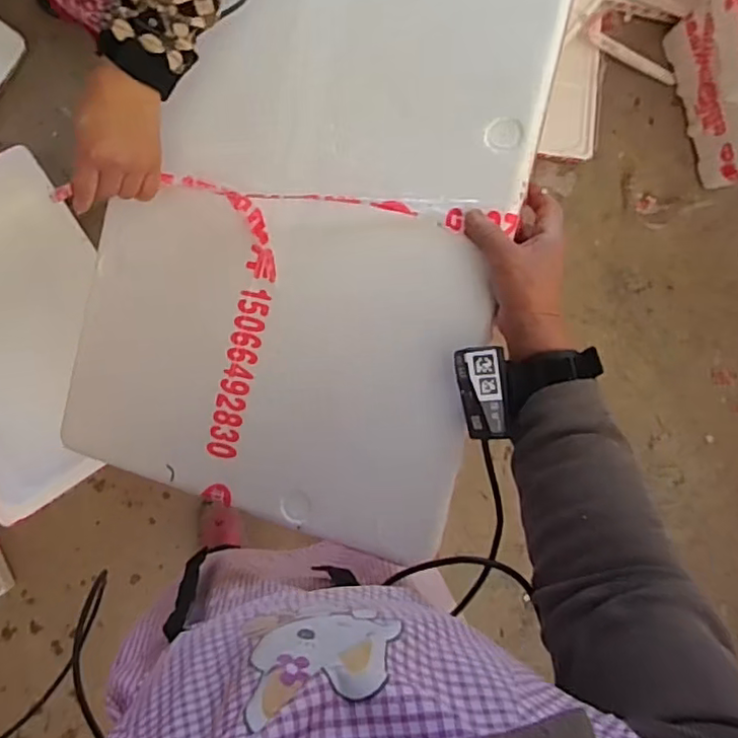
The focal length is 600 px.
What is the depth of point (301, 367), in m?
0.563
